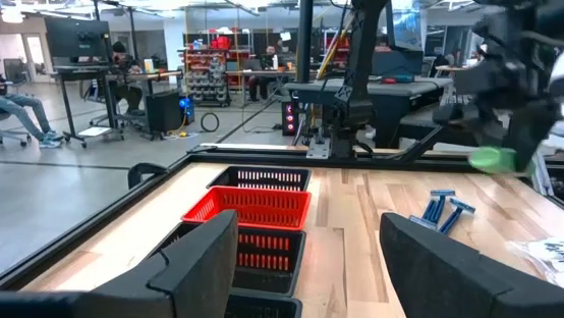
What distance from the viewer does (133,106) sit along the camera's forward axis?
4109 mm

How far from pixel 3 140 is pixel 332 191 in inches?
178.25

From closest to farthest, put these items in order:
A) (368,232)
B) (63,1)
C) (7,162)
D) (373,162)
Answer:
(368,232), (373,162), (7,162), (63,1)

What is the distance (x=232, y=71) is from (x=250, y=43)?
46.3 cm

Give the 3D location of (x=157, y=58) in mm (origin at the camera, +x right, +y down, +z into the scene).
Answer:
(-1721, -1381, 4549)

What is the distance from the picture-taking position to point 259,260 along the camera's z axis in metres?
0.44

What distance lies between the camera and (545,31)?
0.36 metres

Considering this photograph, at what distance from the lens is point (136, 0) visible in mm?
4352

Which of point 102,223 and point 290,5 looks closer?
point 102,223

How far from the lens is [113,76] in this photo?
383.6 cm

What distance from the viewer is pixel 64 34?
3314 mm

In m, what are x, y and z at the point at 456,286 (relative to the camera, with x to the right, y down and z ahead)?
(0.036, 0.027, 0.068)

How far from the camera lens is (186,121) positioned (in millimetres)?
4300

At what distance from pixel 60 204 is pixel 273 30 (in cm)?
335.6

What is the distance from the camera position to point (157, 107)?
3.90 metres

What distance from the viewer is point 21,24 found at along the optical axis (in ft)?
14.34

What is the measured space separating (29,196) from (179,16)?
9.860ft

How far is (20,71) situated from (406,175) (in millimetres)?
5598

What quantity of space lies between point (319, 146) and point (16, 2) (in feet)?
17.48

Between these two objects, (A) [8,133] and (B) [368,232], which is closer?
(B) [368,232]

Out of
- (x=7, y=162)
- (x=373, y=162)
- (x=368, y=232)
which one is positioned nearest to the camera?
(x=368, y=232)

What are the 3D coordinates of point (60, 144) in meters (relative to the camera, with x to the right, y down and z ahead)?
(-2.427, -0.161, 3.568)
